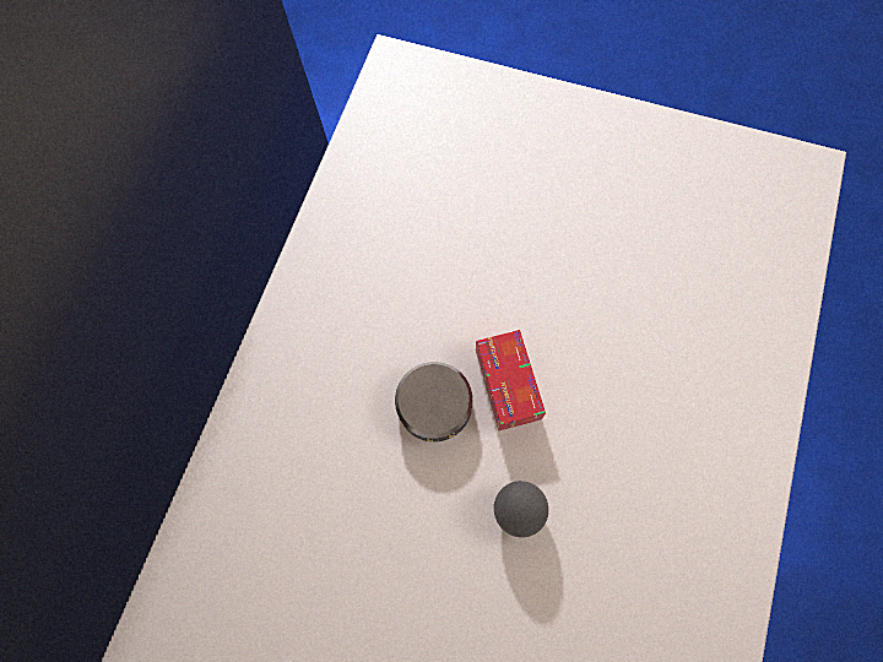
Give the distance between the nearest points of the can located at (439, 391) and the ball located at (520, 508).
about 3.0 in
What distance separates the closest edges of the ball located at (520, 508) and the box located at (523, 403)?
about 2.3 in
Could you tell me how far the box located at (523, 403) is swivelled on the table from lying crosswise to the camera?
about 76 deg
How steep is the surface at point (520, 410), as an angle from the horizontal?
about 0 deg
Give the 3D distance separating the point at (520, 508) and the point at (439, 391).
about 5.9 in
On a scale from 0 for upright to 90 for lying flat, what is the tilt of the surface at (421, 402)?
about 90 deg
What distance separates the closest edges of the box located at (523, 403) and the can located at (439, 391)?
about 0.7 in
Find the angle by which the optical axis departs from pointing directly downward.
about 18 deg
